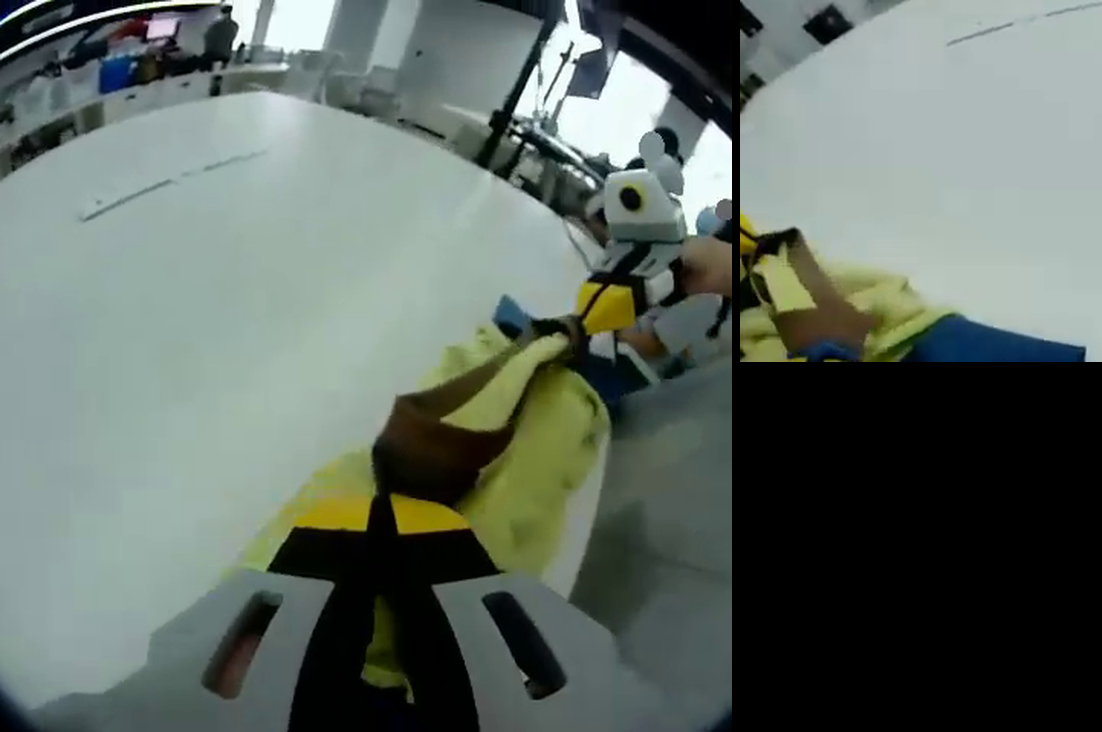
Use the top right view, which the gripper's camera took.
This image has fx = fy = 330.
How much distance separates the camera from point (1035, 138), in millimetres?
The camera is 248 millimetres from point (1035, 138).

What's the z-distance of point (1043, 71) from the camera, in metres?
0.306 metres from the camera.

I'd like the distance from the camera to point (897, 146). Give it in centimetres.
Approximately 35.1 centimetres.

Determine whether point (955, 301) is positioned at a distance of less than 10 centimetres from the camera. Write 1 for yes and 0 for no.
0

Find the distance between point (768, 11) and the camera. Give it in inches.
Around 111.6 inches.

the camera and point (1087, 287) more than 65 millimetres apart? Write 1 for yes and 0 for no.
1

